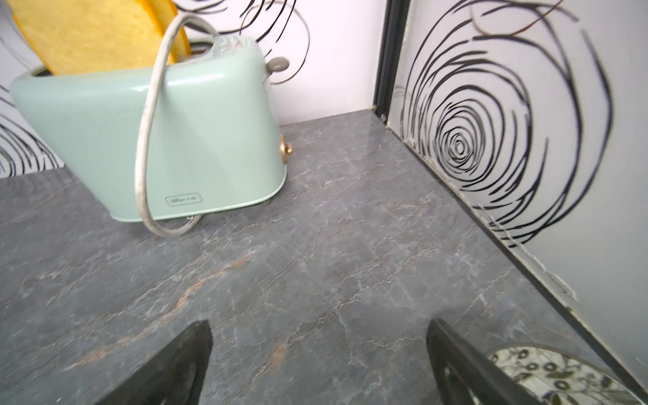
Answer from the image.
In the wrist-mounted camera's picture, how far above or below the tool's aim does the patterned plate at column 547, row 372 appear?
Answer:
Shift 59 mm down to line up.
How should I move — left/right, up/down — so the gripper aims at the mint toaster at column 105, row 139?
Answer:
Slide 204 mm left and 41 mm up.
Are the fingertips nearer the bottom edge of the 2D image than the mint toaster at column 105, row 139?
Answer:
Yes.
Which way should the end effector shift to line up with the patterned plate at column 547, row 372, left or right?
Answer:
Right.
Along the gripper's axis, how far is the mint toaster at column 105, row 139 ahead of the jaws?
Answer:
Close to 153 mm.
